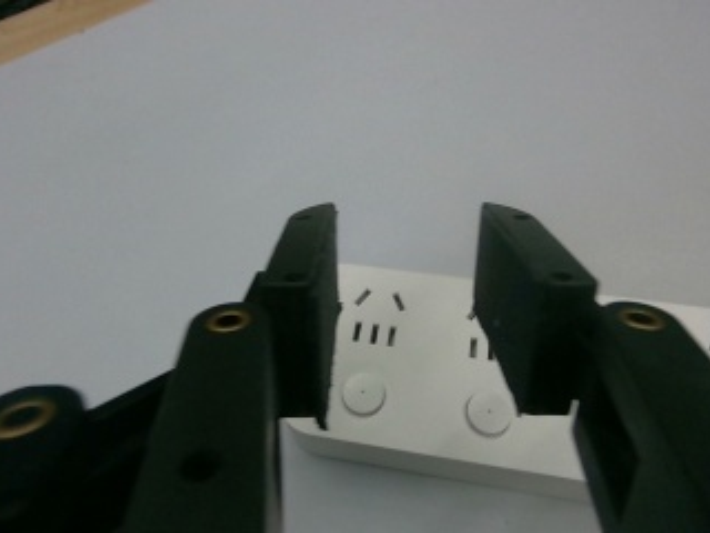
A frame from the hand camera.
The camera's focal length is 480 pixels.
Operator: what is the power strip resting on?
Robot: the power strip is lying on a plain pale surface.
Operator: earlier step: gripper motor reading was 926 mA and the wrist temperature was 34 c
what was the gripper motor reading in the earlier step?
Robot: the gripper motor reading was 926 mA.
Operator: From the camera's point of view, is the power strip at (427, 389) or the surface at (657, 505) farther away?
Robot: the power strip at (427, 389)
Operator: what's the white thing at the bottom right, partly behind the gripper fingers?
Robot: it's a white power strip with sockets and round buttons.
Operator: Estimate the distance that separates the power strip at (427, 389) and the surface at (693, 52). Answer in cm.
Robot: ~27.8cm
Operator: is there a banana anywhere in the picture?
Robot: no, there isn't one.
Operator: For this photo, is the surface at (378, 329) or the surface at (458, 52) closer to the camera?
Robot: the surface at (378, 329)
